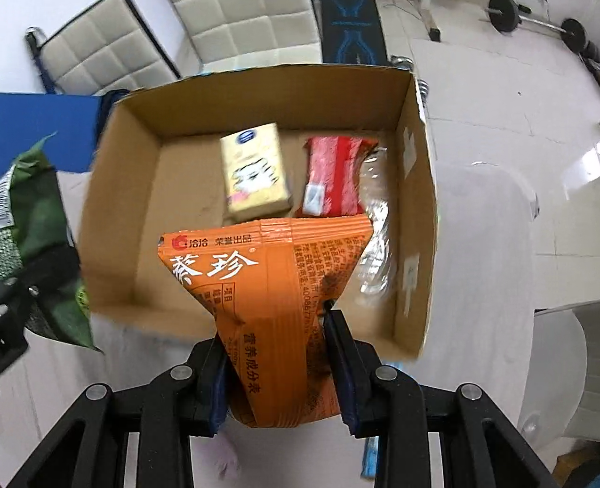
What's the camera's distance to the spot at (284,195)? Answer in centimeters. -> 30.3 cm.
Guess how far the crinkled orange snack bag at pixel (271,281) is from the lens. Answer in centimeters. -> 9.2 cm.
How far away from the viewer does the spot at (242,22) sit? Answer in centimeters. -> 66.8 cm.
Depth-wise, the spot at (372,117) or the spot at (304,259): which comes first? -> The spot at (304,259).
